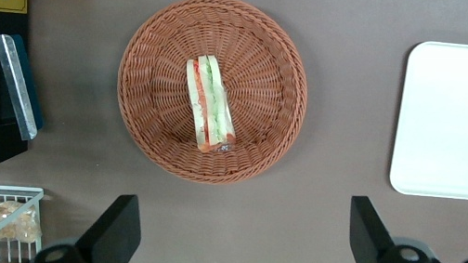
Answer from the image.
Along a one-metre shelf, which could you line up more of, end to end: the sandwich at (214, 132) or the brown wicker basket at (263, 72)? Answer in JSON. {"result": "the sandwich"}
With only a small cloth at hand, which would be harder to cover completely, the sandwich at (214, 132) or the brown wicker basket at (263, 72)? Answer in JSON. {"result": "the brown wicker basket"}
